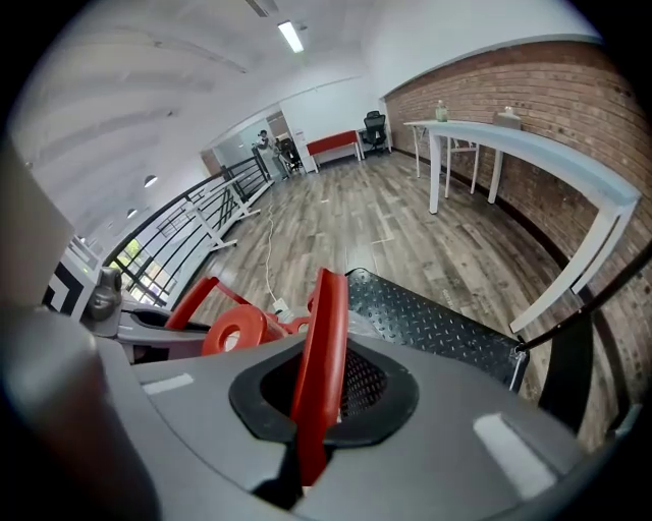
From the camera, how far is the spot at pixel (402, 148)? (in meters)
Maybe 2.880 m.
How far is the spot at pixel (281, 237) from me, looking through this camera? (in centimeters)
Roughly 169.0 cm.
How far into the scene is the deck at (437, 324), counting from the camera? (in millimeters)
Depth: 494 mm.
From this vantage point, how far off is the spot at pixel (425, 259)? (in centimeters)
It's 91.2 cm away.
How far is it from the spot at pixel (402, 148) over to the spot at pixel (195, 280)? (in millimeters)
4663 mm or so.
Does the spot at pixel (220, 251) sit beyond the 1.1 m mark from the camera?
Yes
